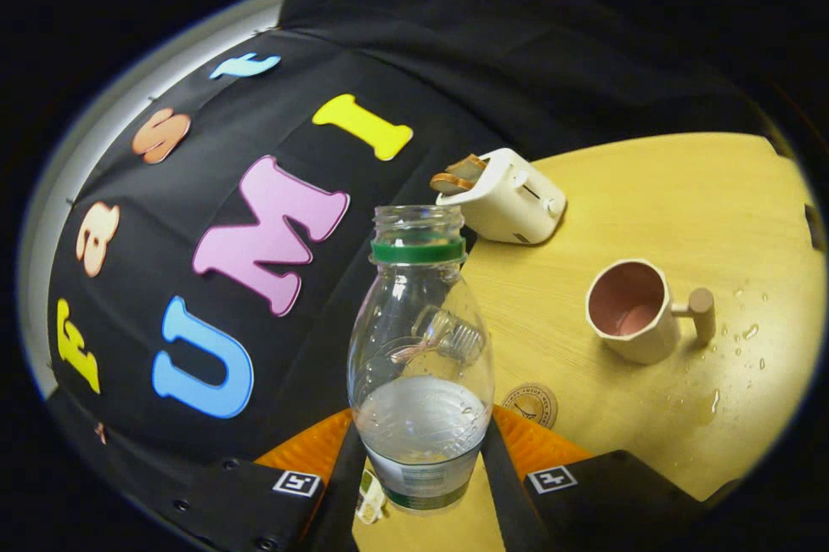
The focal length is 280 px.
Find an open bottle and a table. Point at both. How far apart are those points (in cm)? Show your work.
Open bottle: at (420, 362), depth ≈ 8.7 cm
Table: at (640, 192), depth ≈ 31.3 cm
Gap across the image ≈ 40.1 cm
Depth gap = 31.3 - 8.7 = 22.6 cm
Distance = sqrt(gap across the image^2 + depth gap^2) = sqrt(40.1^2 + 22.6^2) = 46.0 cm
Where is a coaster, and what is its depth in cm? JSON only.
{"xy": [532, 402], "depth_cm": 30.9}
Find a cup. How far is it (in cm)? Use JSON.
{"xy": [632, 309], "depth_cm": 24.1}
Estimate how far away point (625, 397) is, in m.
0.211
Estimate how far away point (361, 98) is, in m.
0.620
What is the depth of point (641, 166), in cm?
32.2
